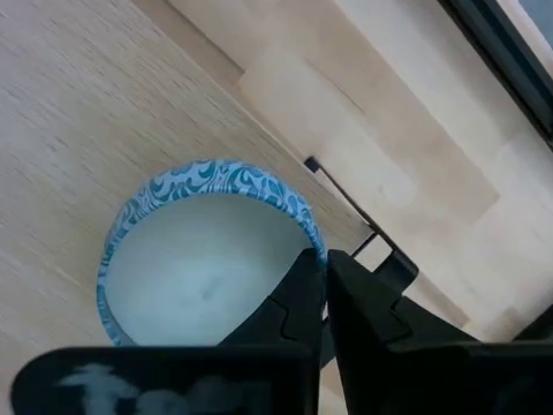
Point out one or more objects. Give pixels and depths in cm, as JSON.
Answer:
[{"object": "blue-patterned cup", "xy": [205, 259], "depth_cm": 11.7}]

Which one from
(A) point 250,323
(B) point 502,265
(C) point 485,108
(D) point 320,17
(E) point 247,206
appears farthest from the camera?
(B) point 502,265

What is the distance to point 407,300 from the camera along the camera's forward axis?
72 millimetres

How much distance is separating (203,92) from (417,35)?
0.20m

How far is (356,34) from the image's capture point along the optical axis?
254 millimetres

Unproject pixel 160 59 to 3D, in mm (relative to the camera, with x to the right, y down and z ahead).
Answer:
(-36, -46, 118)

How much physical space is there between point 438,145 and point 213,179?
0.750ft

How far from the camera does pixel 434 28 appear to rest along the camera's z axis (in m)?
0.25

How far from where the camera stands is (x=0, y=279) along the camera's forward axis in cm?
13.3

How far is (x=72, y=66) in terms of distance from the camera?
4.60 inches

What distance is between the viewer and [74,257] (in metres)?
0.13

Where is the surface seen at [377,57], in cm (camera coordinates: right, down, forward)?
(7.0, -10.5, 25.9)

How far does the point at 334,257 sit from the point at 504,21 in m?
0.22

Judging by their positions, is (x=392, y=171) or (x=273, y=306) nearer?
(x=273, y=306)

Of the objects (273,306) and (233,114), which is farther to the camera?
(233,114)

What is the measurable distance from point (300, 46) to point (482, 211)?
0.19 meters

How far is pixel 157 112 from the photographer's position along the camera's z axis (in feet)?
0.40

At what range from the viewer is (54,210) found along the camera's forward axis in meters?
0.13
